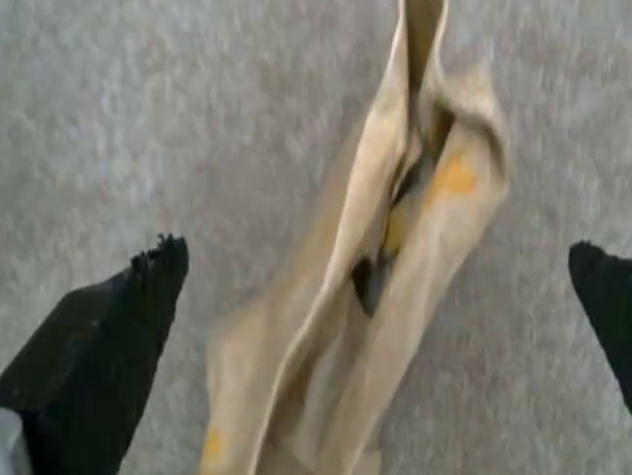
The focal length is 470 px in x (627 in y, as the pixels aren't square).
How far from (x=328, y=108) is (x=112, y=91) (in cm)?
12.1

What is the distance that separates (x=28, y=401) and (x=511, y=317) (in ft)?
0.653

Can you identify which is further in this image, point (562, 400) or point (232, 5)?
point (232, 5)

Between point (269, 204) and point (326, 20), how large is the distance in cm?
8.6

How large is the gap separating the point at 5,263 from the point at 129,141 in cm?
7.8

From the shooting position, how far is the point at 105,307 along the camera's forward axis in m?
0.091

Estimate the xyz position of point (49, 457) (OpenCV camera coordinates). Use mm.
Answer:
(-40, 25, 73)

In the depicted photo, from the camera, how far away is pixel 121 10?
0.924 ft

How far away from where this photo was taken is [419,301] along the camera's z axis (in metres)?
0.155

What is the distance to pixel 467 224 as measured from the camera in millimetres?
162

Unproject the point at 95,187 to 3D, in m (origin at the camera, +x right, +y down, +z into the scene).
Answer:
(-0.116, -0.020, 0.257)

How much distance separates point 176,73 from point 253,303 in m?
0.118

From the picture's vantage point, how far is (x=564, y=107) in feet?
0.783

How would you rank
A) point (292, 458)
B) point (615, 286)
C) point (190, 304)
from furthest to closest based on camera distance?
point (190, 304)
point (292, 458)
point (615, 286)

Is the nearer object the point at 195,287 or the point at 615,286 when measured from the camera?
the point at 615,286

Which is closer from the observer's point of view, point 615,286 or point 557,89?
point 615,286

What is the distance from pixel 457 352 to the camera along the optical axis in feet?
0.712

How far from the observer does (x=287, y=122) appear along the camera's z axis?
0.831 feet

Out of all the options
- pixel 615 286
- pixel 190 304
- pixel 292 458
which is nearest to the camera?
pixel 615 286

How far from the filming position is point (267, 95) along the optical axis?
259mm

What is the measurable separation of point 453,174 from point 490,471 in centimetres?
10.7

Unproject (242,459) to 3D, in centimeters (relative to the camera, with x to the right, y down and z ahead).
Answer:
(-2.7, 6.2, 17.6)

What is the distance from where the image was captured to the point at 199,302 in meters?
0.236
